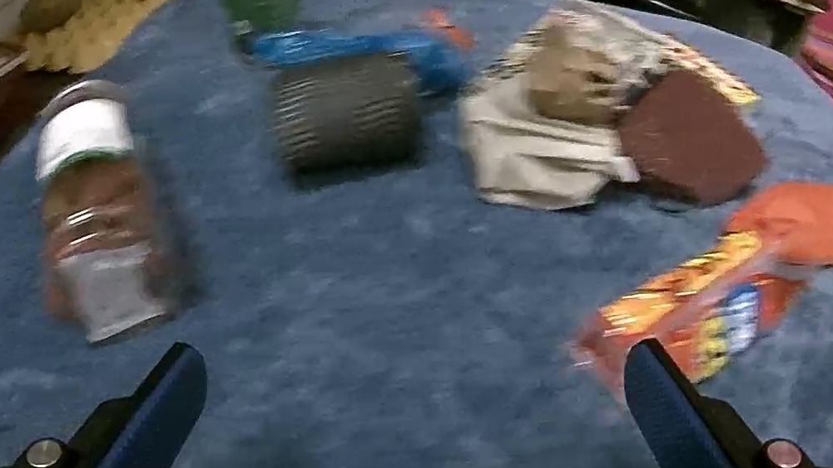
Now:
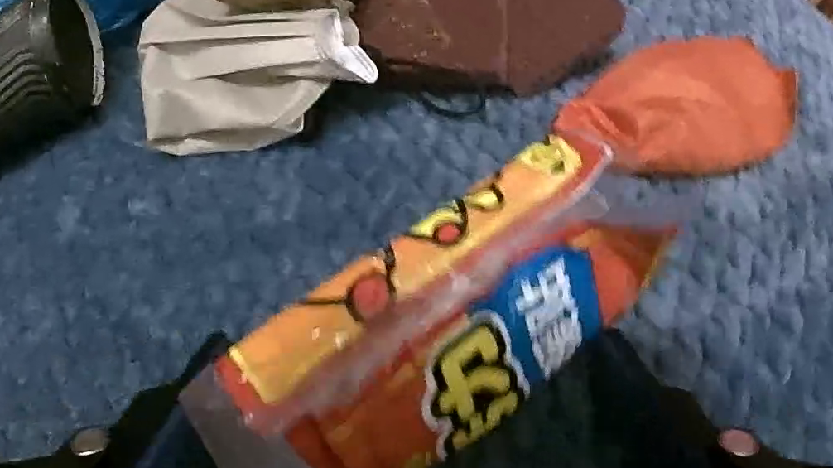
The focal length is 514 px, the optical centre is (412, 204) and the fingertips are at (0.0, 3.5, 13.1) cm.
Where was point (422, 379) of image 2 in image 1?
[697, 333]
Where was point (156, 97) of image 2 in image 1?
[495, 159]
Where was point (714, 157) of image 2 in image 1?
[813, 257]
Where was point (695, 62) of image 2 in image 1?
[806, 197]
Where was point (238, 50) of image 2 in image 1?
[550, 142]
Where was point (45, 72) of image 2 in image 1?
[404, 117]
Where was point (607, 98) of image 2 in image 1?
[755, 213]
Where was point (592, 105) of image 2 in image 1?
[748, 216]
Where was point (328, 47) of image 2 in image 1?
[611, 155]
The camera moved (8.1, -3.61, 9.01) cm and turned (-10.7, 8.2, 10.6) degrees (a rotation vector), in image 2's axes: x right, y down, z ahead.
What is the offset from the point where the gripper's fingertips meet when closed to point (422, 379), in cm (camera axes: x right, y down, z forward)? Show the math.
Match in image 1: (697, 333)
Lens distortion: significant, but it mostly cancels in the depth
With the camera's turn undone = (697, 333) rotated by (10.7, -8.2, -10.6) degrees = (612, 187)
Shift in y = 187 - 379 = -192 px
Pixels from centre = 187 - 204 = -17 px
Depth = (focal length × move down - pixels from centre × move ahead) / shift = (514 × (-3.61) - (-17) × 9.01) / (-192) = (-1855.54 - (-153.17)) / (-192) = -1702.37 / (-192) = 8.9 cm
Right of the camera ≈ 0.2 cm
Down from the camera ≈ 3.2 cm
Offset = (right, down, depth) - fingertips = (0.2, 3.2, 8.9) - (0.0, 3.5, 13.1) = (0.2, -0.3, -4.2) cm
Would closing now pinch that exact spot? maybe
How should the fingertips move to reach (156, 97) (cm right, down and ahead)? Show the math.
Match in image 1: (495, 159)
Lens distortion: too large to triangulate
Depth ≈ 15.2 cm
Right of the camera ≈ -8.5 cm
Down from the camera ≈ -3.5 cm
Offset = (right, down, depth) - fingertips = (-8.5, -3.5, 15.2) - (0.0, 3.5, 13.1) = (-8.5, -7.0, 2.1) cm
Would closing now pinch that exact spot? no
